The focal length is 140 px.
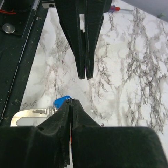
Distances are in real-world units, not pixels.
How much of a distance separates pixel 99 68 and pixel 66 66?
101 millimetres

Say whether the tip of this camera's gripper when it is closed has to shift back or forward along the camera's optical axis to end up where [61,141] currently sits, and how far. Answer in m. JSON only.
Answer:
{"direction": "back", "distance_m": 0.095}

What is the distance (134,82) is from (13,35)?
1.258 ft

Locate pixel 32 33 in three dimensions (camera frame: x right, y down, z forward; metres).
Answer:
(-0.144, -0.141, 0.378)

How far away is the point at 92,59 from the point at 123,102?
11.95 inches

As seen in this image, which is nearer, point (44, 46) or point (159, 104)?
point (44, 46)

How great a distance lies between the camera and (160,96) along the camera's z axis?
475mm

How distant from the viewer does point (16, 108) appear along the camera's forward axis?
30.8 cm

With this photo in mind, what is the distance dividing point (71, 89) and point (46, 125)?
285 mm

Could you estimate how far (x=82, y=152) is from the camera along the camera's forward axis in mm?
29

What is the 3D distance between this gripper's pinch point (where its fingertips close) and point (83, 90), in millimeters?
225

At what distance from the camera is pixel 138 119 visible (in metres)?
0.409

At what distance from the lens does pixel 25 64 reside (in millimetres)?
342

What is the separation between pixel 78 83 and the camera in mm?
375

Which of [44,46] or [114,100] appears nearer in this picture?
[44,46]

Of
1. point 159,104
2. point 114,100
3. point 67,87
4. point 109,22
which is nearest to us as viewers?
point 67,87

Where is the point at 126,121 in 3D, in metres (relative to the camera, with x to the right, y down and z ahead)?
(0.121, 0.107, 0.392)

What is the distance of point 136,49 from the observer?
0.509m

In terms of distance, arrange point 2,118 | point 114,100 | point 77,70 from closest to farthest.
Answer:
1. point 77,70
2. point 2,118
3. point 114,100

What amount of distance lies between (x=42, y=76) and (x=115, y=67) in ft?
0.760

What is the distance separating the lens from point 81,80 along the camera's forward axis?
380 millimetres

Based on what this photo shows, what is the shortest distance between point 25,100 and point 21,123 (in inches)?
1.97

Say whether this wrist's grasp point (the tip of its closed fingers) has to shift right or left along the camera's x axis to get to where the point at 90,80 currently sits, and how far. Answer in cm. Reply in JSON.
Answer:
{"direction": "right", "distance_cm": 2.9}

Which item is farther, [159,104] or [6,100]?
[159,104]

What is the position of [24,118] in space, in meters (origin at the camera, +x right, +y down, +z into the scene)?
(-0.132, 0.077, 0.296)

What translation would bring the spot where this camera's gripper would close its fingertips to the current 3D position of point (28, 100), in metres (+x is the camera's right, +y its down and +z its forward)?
(-0.117, 0.016, 0.163)

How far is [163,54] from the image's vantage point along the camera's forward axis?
0.559 m
